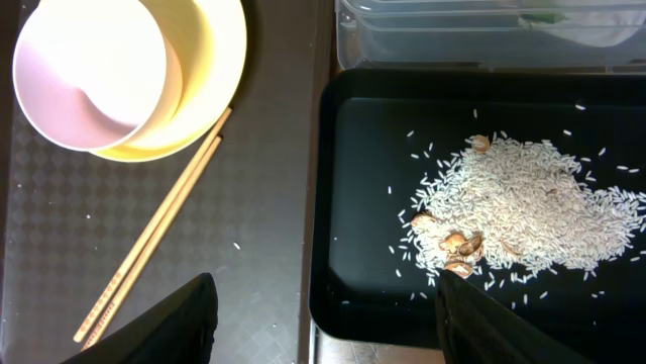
Input: I want to point straight at the black tray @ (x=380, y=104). In my camera view, up or down? Answer in a sentence.
Output: It has to go up to point at the black tray.
Input: Is the black tray left or right of the robot hand? Tell me briefly.
Output: Right.
Input: What's the along-axis gap between the gripper tips and the black tray? Tell me briefly.
Output: Roughly 19.1 centimeters ahead of the tips.
